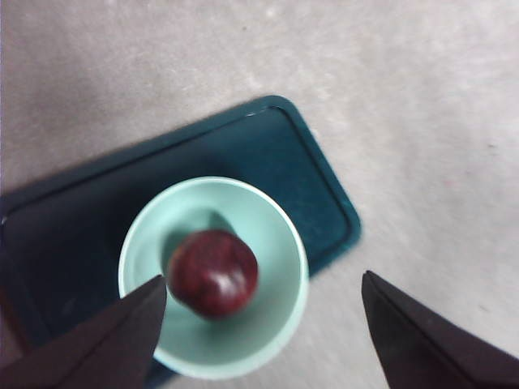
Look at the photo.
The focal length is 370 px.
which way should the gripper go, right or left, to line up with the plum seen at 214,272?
Left

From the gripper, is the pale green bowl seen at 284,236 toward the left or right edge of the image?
Right

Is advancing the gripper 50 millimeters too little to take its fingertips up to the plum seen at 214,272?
Yes

